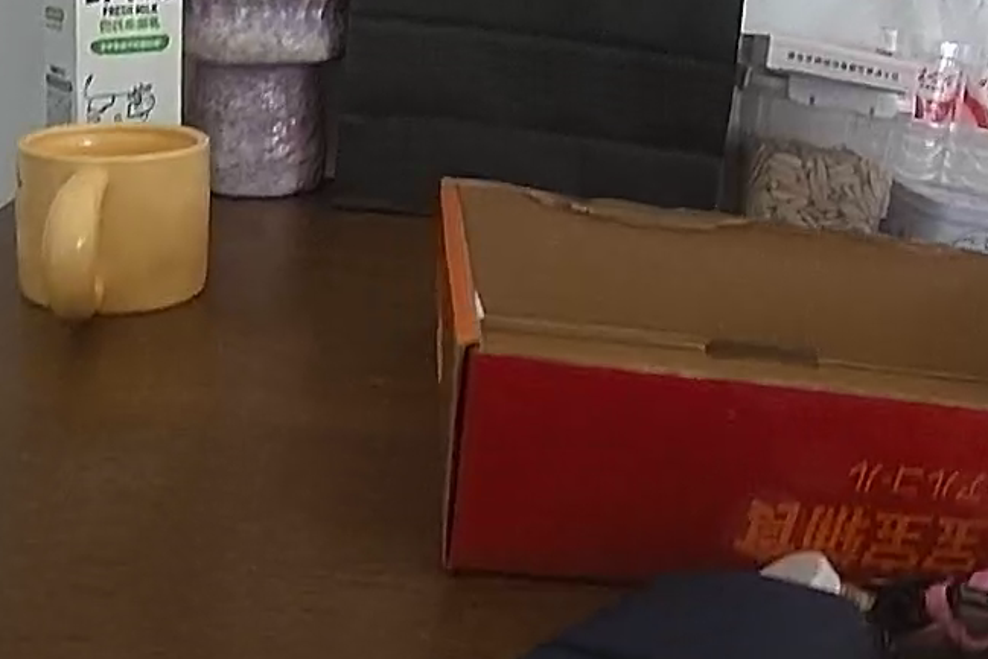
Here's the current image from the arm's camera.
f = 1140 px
To fit around the yellow mug @ (108, 218), the fingers should spread 8.9 cm.
When the cardboard box @ (667, 390) and the yellow mug @ (108, 218) are compared by distance to the camera, the closer is the cardboard box.
